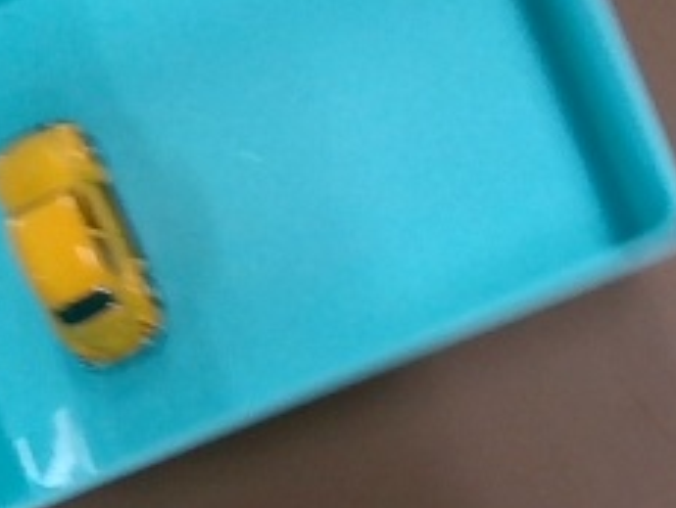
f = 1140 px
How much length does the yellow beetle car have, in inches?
4.2 in

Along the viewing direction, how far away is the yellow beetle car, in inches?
18.7 in

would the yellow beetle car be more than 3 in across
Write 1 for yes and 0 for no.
0

